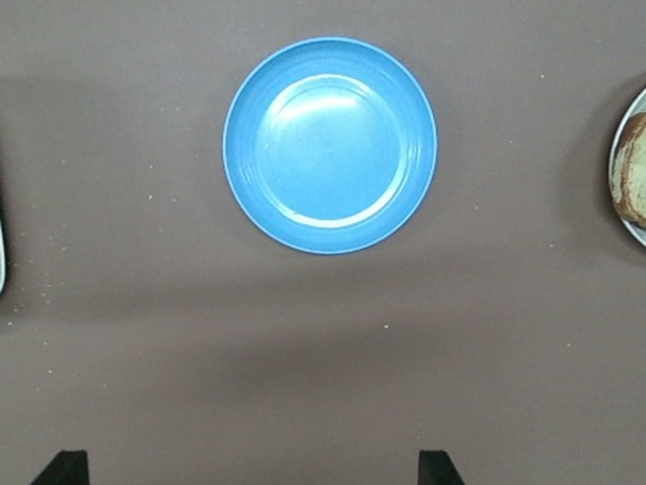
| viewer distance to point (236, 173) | 523 mm |
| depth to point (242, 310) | 565 mm |
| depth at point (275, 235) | 534 mm |
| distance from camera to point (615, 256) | 577 mm |
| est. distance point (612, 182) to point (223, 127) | 369 mm |
